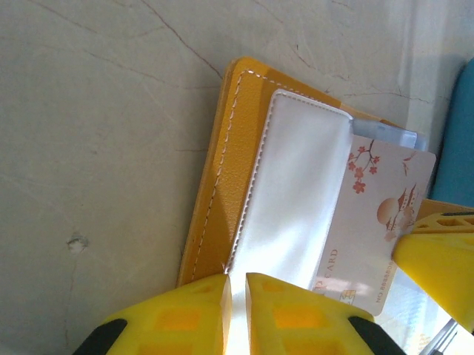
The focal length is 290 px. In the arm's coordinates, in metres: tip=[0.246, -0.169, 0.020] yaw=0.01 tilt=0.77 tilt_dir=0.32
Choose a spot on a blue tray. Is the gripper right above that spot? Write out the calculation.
Blue tray: at (455, 126)
Where the gripper would land: (233, 287)
Gap right in the image ≈ 0.230 m
Gap up in the image ≈ 0.041 m
Image right, in the arm's axes = (cos(yaw), sin(yaw)) = (cos(0.01), sin(0.01)) = (1.000, 0.010)
Image up, in the arm's axes = (-sin(yaw), cos(yaw)) = (-0.010, 1.000)
Move = gap right * image right + gap up * image up = 0.230 * (1.000, 0.010) + 0.041 * (-0.010, 1.000) = (0.230, 0.043) m
Target = tip + move = (0.246, -0.169) + (0.230, 0.043) = (0.476, -0.126) m
Length of the move = sqrt(0.230^2 + 0.043^2) = 0.234 m
Lined up (within 0.02 m)? 0.234 >= 0.02, so no
